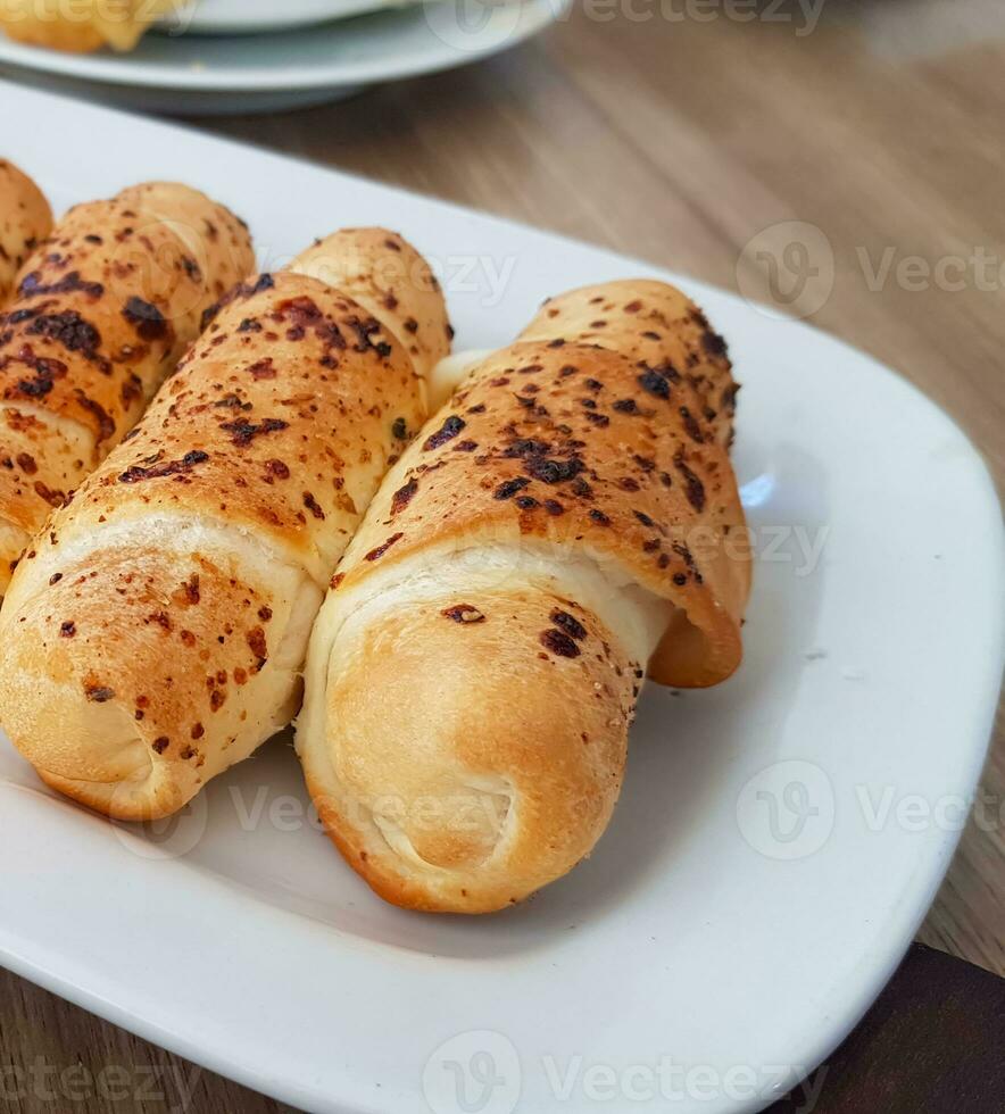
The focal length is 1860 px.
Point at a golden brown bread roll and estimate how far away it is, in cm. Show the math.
Position in the image: (520, 615)
Edges: (388, 897), (674, 292)
Size in the image = sqrt((674 - 388)^2 + (897 - 292)^2) = 669 px
Physical size: about 9.5 cm
Depth = focal length * physical size / size in the image = 1860 * 9.5 / 669 = 26.4 cm
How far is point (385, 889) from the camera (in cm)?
26.3
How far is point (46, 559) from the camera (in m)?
0.269
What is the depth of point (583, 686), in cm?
25.4
